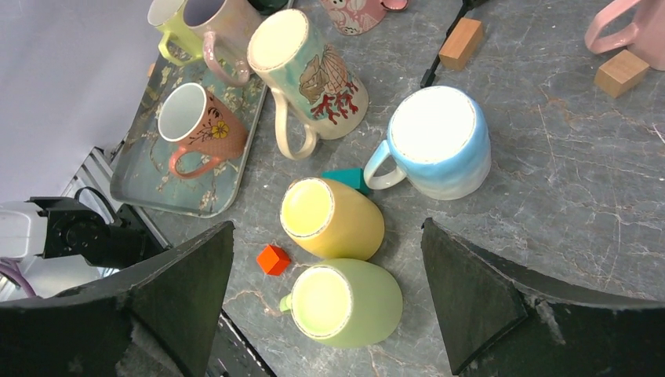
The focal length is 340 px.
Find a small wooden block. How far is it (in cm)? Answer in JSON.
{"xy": [273, 259], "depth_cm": 39.5}
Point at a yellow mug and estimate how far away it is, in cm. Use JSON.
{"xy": [331, 219], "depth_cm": 29.0}
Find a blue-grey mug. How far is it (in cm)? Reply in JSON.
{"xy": [437, 141], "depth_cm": 28.0}
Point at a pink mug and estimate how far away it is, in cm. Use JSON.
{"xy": [643, 34], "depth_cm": 29.0}
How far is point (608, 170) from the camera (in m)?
0.295
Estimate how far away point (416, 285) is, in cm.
33.9
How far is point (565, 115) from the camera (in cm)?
32.4
